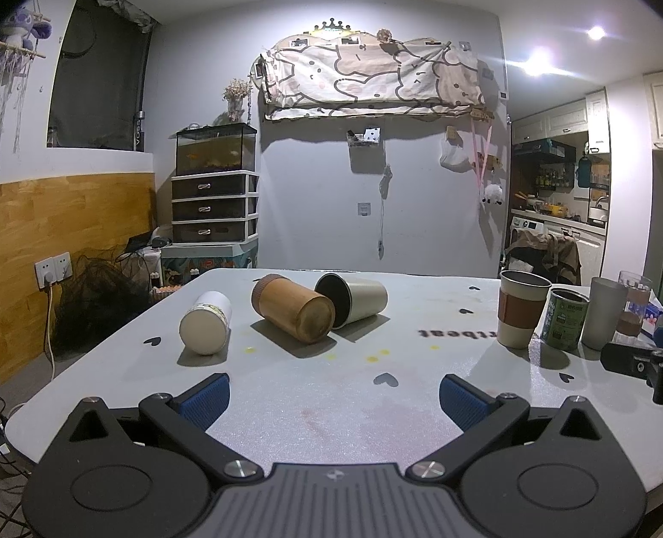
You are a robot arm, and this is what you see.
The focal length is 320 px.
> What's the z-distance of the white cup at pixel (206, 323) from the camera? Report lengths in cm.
About 36.9 cm
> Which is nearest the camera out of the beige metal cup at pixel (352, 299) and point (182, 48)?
The beige metal cup at pixel (352, 299)
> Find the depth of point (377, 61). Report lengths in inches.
About 45.7 in
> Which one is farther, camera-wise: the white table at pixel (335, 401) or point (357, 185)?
Point (357, 185)
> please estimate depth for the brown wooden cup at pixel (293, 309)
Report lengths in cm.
About 40.7 cm
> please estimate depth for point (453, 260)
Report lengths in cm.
About 136.6 cm
